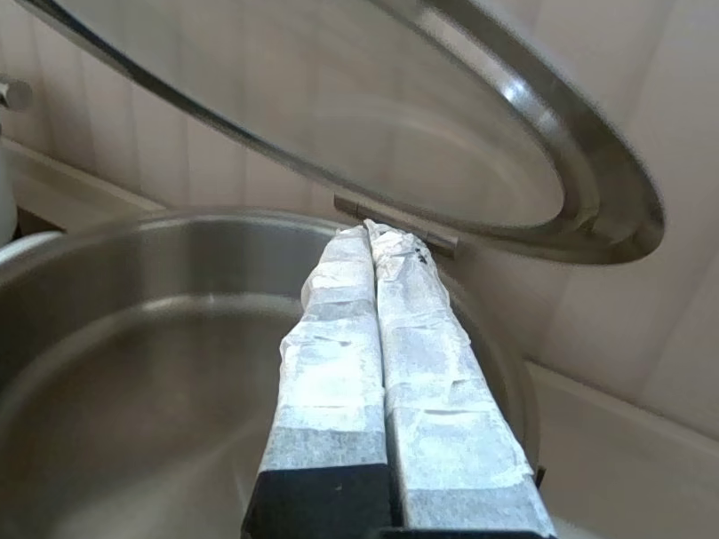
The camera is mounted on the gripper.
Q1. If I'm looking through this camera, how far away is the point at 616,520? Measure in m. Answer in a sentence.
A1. It's 0.361 m away.

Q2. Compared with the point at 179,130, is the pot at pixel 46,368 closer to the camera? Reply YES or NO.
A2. YES.

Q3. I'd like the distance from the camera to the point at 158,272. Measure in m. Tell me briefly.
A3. Roughly 0.417 m from the viewpoint.

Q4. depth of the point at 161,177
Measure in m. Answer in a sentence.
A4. It's 0.597 m away.

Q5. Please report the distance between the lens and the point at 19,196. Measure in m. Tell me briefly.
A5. Depth: 0.630 m.

